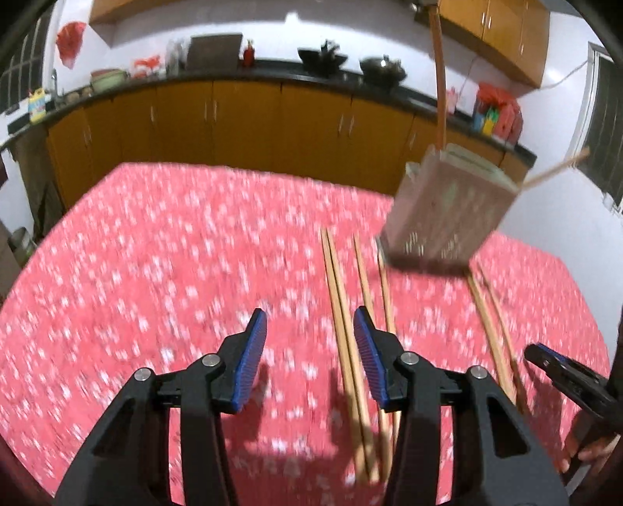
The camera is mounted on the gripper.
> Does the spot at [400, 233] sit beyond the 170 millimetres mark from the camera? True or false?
true
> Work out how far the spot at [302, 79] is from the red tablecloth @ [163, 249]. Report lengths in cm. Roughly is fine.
118
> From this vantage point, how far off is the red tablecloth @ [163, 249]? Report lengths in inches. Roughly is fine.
9
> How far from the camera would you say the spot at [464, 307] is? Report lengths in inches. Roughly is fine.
9
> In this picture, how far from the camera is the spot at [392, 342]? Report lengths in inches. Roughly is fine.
3
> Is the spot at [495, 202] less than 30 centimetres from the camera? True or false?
true
